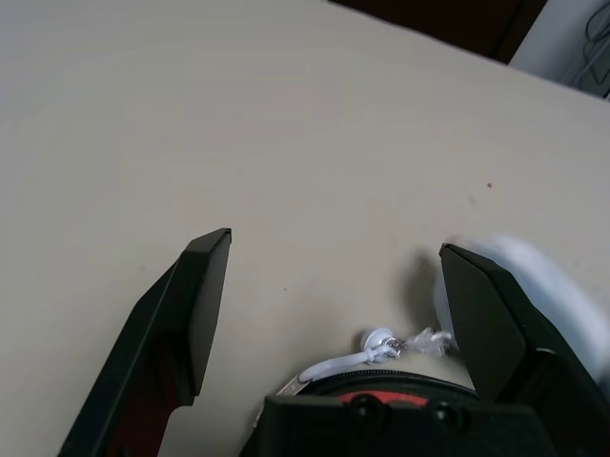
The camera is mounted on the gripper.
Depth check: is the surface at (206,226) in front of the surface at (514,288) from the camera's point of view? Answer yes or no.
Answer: No.
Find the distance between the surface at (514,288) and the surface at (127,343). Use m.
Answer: ~0.091 m.
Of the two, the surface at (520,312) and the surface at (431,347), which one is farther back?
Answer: The surface at (431,347).
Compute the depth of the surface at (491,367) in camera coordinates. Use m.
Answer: ~0.092 m.
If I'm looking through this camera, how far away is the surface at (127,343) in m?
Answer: ~0.073 m.
